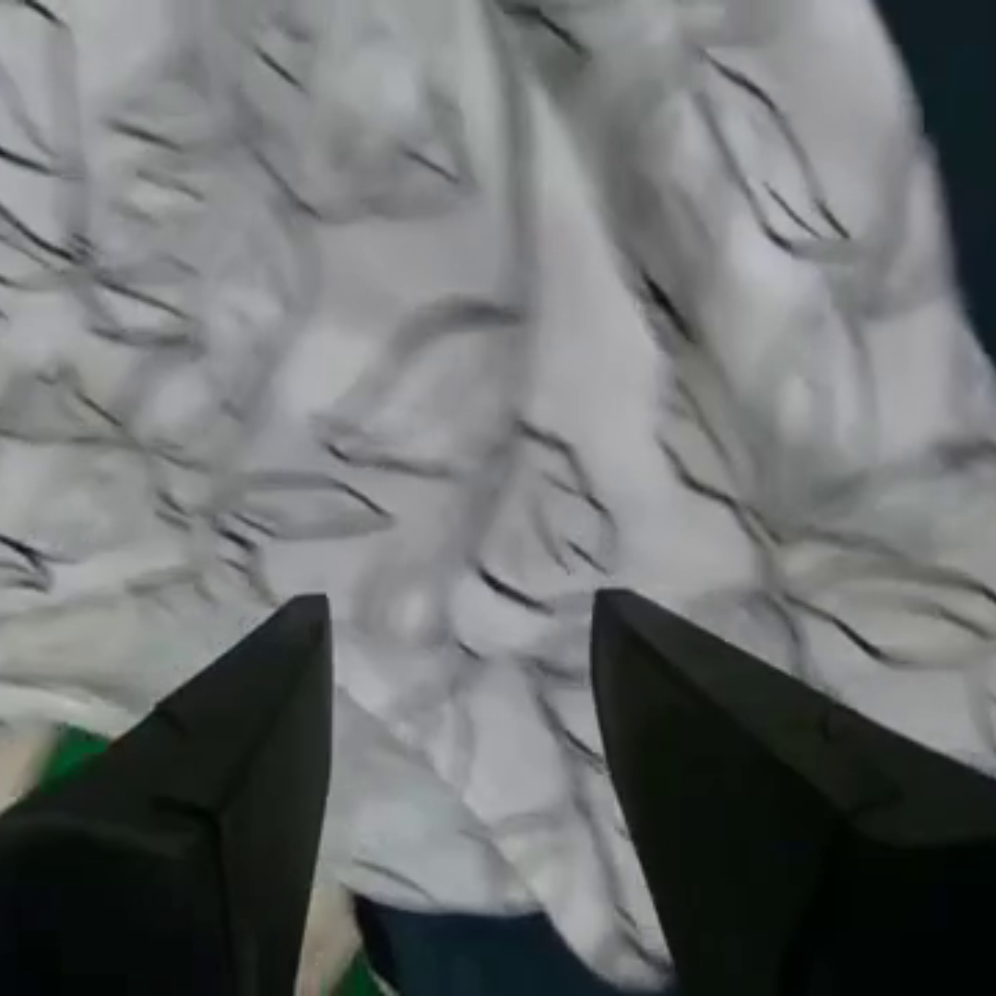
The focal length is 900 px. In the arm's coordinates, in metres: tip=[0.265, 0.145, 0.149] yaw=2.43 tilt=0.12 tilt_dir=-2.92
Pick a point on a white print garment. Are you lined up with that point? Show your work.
White print garment: pixel (59, 327)
Where the gripper would land: (401, 516)
Error right in the image ≈ -0.076 m
Error up in the image ≈ 0.030 m
Image right, in the arm's axes = (cos(yaw), sin(yaw)) = (cos(2.43), sin(2.43)) = (-0.757, 0.653)
Image up, in the arm's axes = (-sin(yaw), cos(yaw)) = (-0.653, -0.757)
Move = error right × image right + error up × image up = -0.076 × (-0.757, 0.653) + 0.030 × (-0.653, -0.757) = (0.038, -0.072) m
Goal = tip + move = (0.265, 0.145) + (0.038, -0.072) = (0.303, 0.073) m
Distance to move = √(0.038² + (-0.072)²) = 0.081 m
Lined up (within 0.02 m)? 0.081 ≥ 0.02, so no
